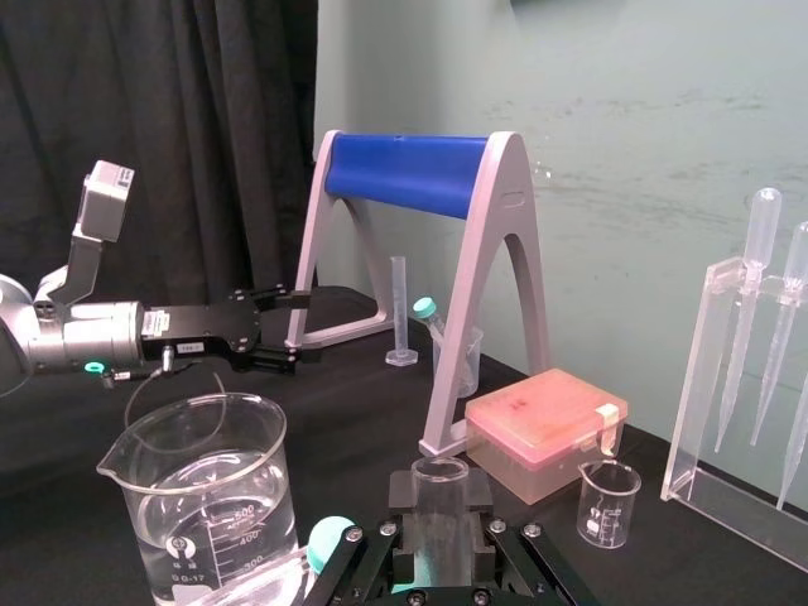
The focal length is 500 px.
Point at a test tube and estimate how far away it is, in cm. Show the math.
Location: (445, 562)
Opposite edges: (415, 522), (467, 521)
Size in the image = √((467 - 415)² + (522 - 521)²) = 52 px
Physical size ≈ 1.6 cm
Depth = focal length × physical size / size in the image = 500 × 1.6 / 52 = 15.4 cm
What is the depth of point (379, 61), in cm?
111.9
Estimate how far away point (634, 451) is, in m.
0.44
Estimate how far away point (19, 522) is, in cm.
38.2
